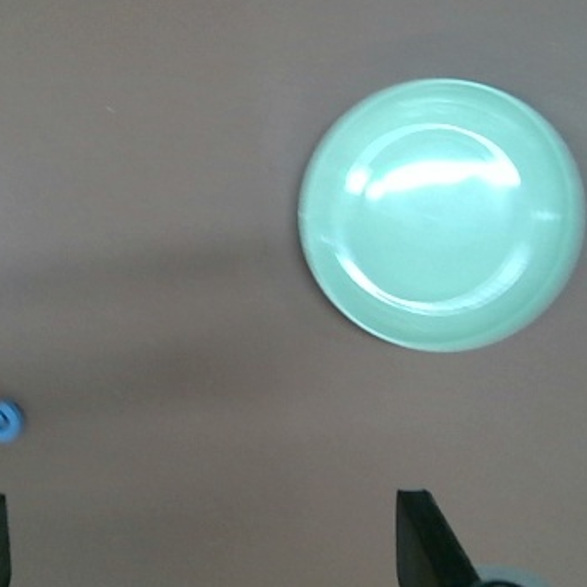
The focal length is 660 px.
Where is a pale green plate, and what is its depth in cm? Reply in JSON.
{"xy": [443, 208], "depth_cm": 49.5}
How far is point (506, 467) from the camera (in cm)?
51.1
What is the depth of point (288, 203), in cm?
51.4
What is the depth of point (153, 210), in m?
0.527
